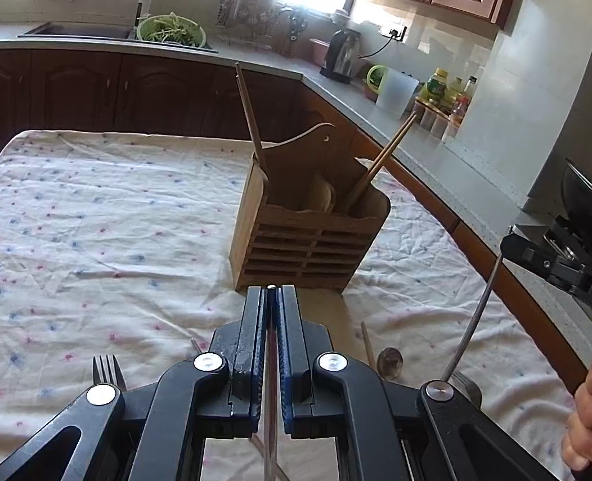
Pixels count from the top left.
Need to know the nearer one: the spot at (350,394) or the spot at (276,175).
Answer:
spot at (350,394)
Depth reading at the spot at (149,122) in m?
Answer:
1.197
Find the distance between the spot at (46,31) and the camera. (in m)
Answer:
1.000
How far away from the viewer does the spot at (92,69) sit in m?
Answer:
0.963
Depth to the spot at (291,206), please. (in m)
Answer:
0.393
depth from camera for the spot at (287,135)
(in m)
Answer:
1.413
